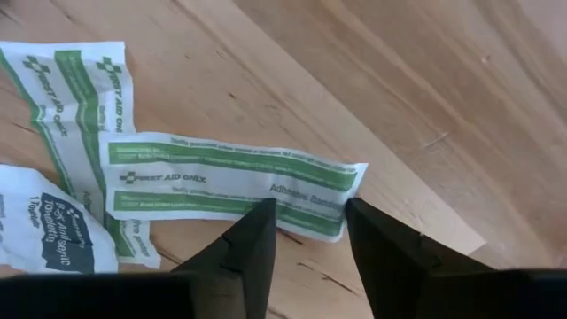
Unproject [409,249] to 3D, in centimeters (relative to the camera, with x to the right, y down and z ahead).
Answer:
(2.8, 2.1, 6.6)

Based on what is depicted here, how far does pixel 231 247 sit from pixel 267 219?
0.02 m

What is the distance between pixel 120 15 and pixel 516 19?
0.11 m

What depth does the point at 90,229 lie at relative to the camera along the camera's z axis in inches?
3.73

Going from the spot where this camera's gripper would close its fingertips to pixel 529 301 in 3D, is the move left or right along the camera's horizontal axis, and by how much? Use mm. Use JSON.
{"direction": "right", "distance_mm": 20}

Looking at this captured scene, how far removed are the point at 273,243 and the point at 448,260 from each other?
5.0 cm

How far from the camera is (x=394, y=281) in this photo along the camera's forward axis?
6.9 cm

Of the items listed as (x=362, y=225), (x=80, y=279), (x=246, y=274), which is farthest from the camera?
(x=362, y=225)

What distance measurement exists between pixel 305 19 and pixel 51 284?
0.253ft

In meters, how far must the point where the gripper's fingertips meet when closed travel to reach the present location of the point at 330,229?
0.009

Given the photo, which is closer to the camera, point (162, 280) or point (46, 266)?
point (162, 280)

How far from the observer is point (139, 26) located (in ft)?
0.26

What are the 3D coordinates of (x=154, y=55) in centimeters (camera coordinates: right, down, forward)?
(-3.8, -3.0, 8.1)

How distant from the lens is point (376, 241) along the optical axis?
0.260 feet

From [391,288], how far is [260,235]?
0.04 metres

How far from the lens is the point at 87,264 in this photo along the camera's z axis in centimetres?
9.6

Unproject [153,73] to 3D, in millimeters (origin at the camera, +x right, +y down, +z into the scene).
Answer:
(-39, -25, 83)

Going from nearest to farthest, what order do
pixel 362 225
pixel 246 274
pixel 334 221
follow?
pixel 246 274 < pixel 362 225 < pixel 334 221

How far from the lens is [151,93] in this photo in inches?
3.37

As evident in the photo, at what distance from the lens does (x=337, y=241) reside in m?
0.11

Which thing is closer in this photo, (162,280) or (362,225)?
(162,280)

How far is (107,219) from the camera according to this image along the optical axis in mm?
102

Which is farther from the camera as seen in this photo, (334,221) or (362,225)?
(334,221)

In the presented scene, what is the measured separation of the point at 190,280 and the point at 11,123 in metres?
0.09

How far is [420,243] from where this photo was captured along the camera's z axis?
0.07 meters

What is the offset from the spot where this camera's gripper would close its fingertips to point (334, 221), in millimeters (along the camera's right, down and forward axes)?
(7, 4, -2)
